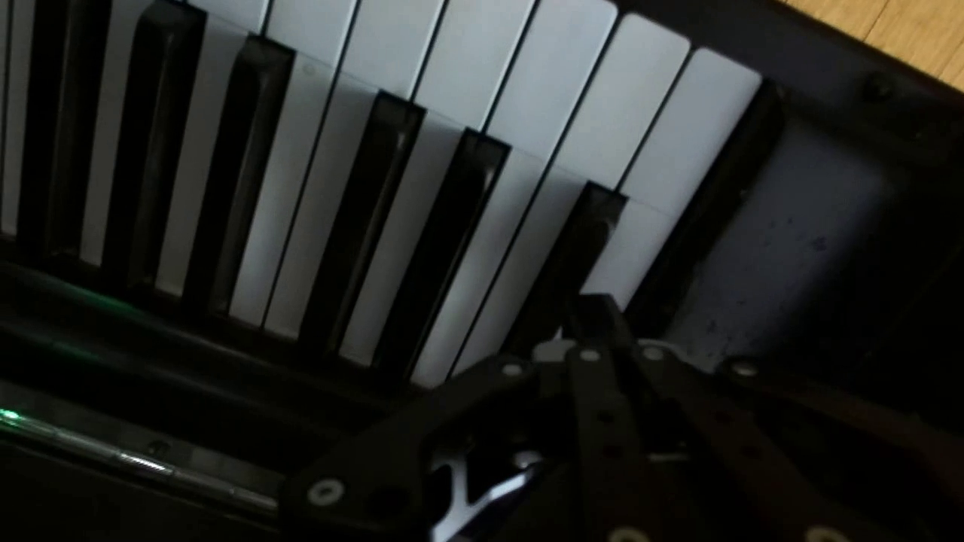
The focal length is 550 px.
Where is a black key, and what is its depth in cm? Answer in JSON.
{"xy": [262, 65], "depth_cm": 16.4}
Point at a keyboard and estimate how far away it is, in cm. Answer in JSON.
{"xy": [363, 172], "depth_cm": 17.8}
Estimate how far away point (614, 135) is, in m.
0.173
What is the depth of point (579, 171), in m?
0.178
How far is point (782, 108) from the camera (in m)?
0.162
